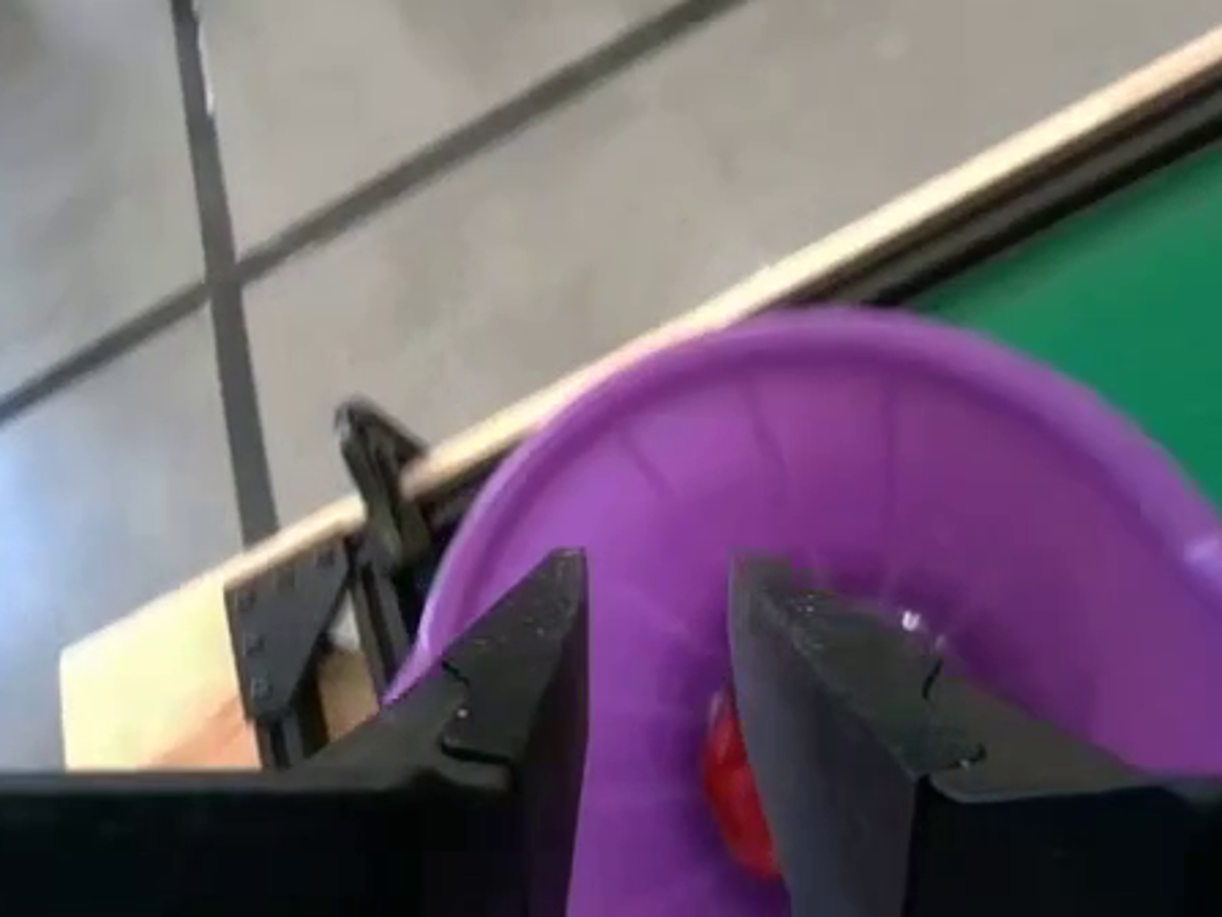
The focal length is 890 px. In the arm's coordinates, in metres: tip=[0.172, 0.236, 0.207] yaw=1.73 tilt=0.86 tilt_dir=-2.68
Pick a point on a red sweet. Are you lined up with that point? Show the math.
Red sweet: pixel (726, 779)
Where the gripper would land if lowered vertically: (833, 764)
Offset right in the picture ≈ -0.028 m
Offset up in the picture ≈ -0.007 m
Picture right, in the arm's axes = (cos(yaw), sin(yaw)) = (cos(1.73), sin(1.73)) = (-0.159, 0.987)
Picture up, in the arm's axes = (-sin(yaw), cos(yaw)) = (-0.987, -0.159)
Move = offset right × picture right + offset up × picture up = -0.028 × (-0.159, 0.987) + (-0.007) × (-0.987, -0.159) = (0.011, -0.027) m
Goal = tip + move = (0.172, 0.236) + (0.011, -0.027) = (0.183, 0.209) m
Length of the move = √(0.011² + (-0.027)²) = 0.029 m
Lined up (within 0.02 m)? 0.029 ≥ 0.02, so no
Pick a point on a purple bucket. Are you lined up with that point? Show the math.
Purple bucket: pixel (841, 440)
Where the gripper would land if lowered vertically: (833, 764)
Offset right in the picture ≈ 0.021 m
Offset up in the picture ≈ 0.067 m
Picture right, in the arm's axes = (cos(yaw), sin(yaw)) = (cos(1.73), sin(1.73)) = (-0.159, 0.987)
Picture up, in the arm's axes = (-sin(yaw), cos(yaw)) = (-0.987, -0.159)
Move = offset right × picture right + offset up × picture up = 0.021 × (-0.159, 0.987) + 0.067 × (-0.987, -0.159) = (-0.069, 0.010) m
Goal = tip + move = (0.172, 0.236) + (-0.069, 0.010) = (0.103, 0.246) m
Length of the move = √((-0.069)² + 0.010²) = 0.070 m
Lined up (within 0.02 m)? 0.070 ≥ 0.02, so no
